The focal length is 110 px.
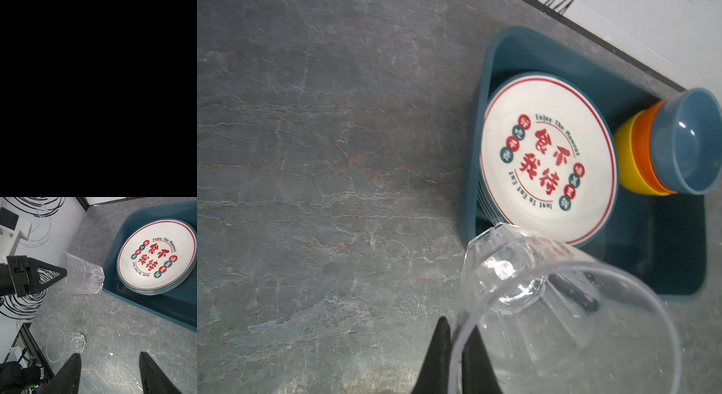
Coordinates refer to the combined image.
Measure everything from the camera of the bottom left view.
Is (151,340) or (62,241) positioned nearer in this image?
(151,340)

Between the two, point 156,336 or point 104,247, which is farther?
point 104,247

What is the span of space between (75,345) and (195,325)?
311 millimetres

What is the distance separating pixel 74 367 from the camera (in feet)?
0.264

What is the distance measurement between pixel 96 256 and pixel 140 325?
31.4 centimetres

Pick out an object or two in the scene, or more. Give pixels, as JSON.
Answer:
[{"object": "clear tumbler", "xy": [79, 275]}]

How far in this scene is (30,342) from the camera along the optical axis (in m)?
0.566

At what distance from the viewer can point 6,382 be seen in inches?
13.41

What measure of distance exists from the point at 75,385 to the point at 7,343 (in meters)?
0.752

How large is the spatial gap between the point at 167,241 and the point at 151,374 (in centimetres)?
31.0

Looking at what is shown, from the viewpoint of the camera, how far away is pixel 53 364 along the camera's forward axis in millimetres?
437

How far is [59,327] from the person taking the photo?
47.9 cm

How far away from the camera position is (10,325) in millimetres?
629

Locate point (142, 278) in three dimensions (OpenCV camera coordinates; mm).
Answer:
(117, -42, 286)

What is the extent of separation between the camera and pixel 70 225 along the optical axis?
656 mm

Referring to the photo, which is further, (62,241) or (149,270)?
(62,241)

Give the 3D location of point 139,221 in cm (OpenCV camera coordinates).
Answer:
(12.5, -20.9, 32.0)

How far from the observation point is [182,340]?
0.224 m
